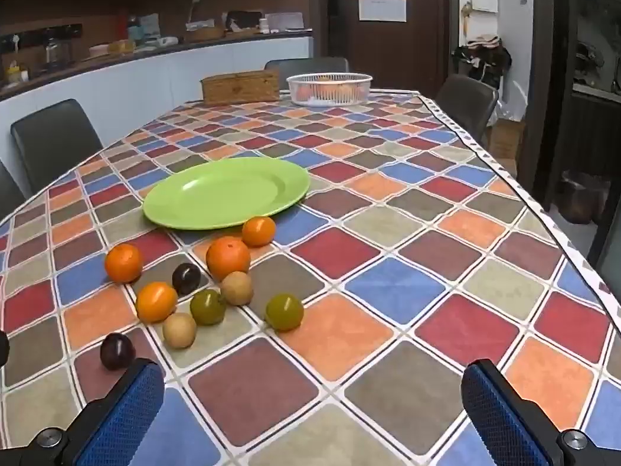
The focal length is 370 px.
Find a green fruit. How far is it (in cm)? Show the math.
Position in the image: (283, 313)
Edges: (265, 312), (303, 312)
Apparent span = 303 − 265 = 38 px
Real span ≈ 2.8 cm
Distance from the camera = focal length × real span / apparent span = 370 × 2.8 / 38 = 27.3 cm
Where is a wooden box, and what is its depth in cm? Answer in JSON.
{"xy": [243, 86], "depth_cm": 107.5}
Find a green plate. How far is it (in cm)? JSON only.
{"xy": [211, 195], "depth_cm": 47.3}
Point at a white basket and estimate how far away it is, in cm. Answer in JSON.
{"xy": [322, 89], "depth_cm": 95.3}
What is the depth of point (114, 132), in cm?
148.2
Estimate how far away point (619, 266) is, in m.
1.115
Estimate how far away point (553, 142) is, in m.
1.690
